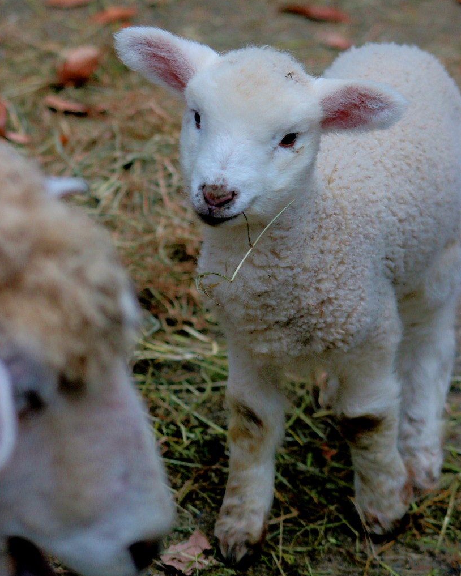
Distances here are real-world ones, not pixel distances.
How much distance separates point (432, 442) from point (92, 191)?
2392mm

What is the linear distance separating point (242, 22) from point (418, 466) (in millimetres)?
4221

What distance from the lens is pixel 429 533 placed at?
9.26ft

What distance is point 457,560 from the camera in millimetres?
2674

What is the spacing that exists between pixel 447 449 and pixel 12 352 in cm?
252

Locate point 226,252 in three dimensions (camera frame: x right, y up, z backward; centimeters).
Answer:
(-1, 12, -234)

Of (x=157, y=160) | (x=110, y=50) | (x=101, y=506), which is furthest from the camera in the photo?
(x=110, y=50)

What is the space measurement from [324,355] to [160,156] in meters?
2.42

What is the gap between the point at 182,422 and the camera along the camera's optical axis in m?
3.16

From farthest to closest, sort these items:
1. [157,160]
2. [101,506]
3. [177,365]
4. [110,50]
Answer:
[110,50], [157,160], [177,365], [101,506]

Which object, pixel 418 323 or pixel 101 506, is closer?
pixel 101 506

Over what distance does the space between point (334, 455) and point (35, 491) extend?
1.99 meters

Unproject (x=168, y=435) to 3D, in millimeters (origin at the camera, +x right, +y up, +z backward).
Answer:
(-270, -642, -3064)

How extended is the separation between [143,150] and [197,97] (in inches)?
91.1

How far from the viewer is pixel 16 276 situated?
3.90 ft

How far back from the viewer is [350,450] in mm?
2829

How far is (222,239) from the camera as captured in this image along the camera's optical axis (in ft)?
7.67

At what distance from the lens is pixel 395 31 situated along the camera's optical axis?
5963mm

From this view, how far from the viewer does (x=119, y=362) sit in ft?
4.57

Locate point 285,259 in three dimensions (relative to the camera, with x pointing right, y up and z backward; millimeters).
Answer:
(176, 91, -2270)

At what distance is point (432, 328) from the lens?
3035mm

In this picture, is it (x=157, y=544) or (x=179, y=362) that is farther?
(x=179, y=362)

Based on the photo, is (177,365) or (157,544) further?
(177,365)
